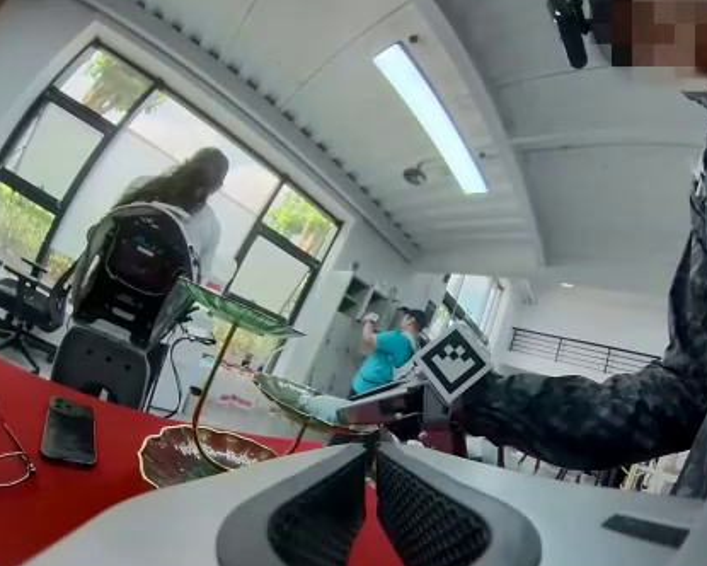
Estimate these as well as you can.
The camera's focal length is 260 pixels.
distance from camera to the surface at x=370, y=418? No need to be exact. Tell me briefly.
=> It's roughly 28 centimetres from the lens.
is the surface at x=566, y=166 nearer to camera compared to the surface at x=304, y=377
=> yes
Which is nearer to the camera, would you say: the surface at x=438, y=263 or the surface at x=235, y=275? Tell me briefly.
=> The surface at x=235, y=275 is closest.
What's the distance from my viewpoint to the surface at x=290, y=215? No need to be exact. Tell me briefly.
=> Its depth is about 304 centimetres.
